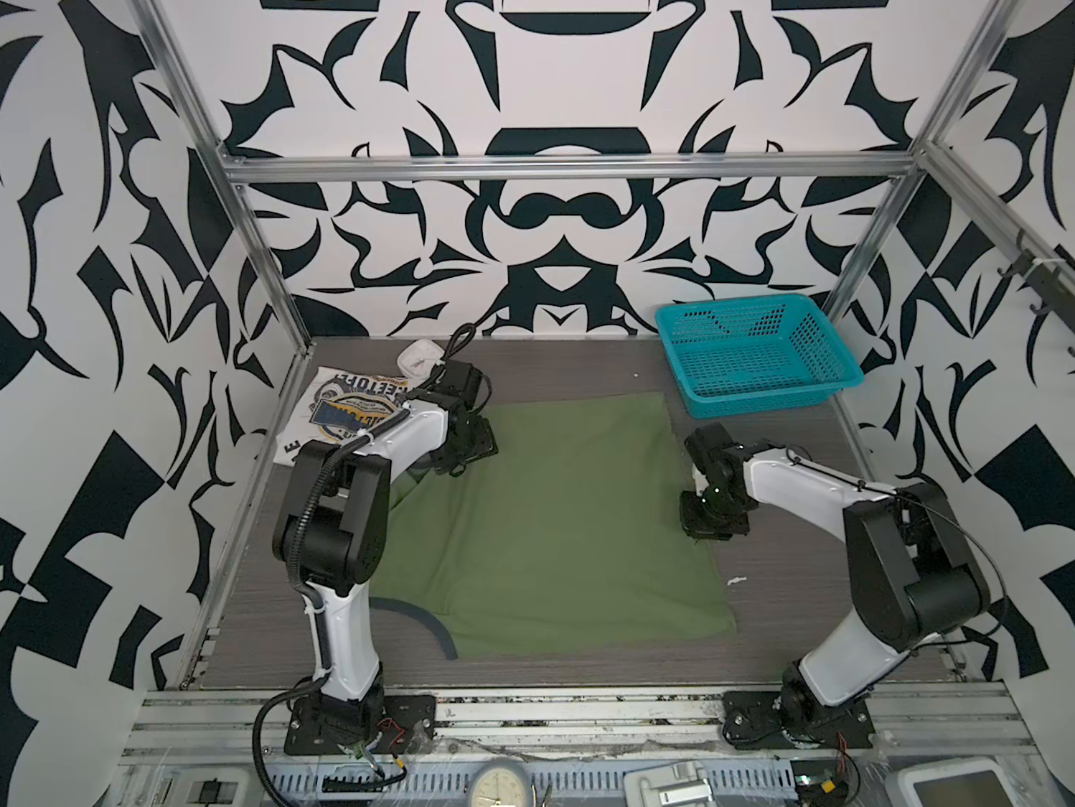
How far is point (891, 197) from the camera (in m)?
0.990
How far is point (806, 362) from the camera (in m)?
1.161
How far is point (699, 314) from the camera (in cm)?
116.7
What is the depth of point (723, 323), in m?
1.190
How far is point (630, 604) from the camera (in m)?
0.849
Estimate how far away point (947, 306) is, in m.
0.894
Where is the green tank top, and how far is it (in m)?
(580, 528), 0.945 m
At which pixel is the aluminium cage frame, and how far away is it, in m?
(242, 171), 0.953 m
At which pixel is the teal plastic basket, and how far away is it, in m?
(771, 352), 1.217 m
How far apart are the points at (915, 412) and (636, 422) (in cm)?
48.7
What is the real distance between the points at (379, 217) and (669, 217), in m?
0.560
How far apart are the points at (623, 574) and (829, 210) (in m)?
0.781
